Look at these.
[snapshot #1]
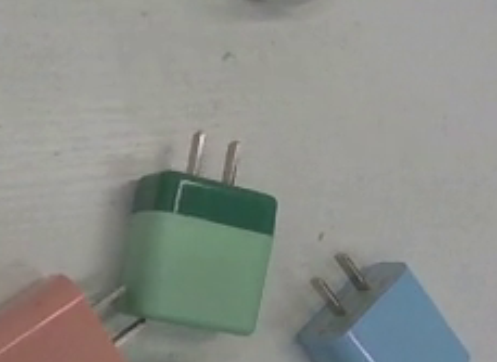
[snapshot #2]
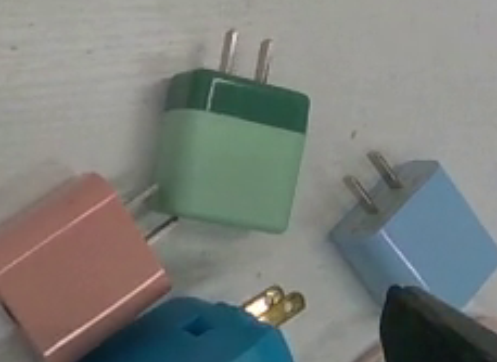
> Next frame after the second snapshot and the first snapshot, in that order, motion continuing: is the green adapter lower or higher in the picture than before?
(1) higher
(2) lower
2
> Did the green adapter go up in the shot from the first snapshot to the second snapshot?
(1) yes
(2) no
1
